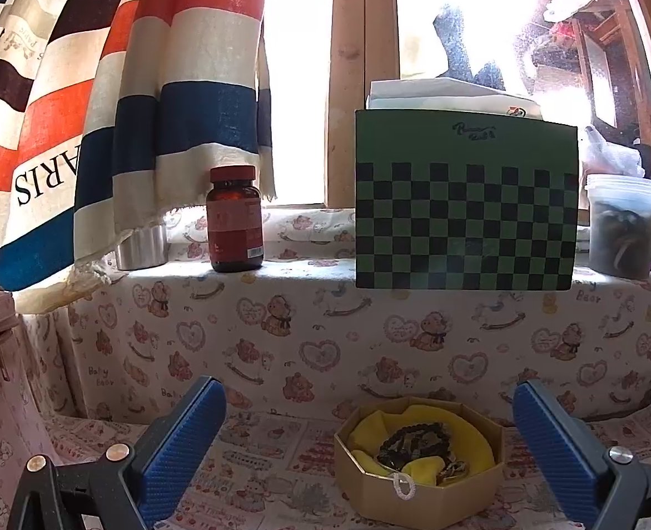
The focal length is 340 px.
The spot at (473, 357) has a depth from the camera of 270 mm.
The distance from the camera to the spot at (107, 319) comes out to 349 mm.
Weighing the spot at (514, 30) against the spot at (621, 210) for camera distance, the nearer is the spot at (621, 210).
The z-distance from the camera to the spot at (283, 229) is 396 mm.
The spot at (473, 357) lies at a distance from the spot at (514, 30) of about 1024 mm.
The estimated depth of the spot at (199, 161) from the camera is 298 mm.
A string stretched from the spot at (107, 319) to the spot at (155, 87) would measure 265 mm.
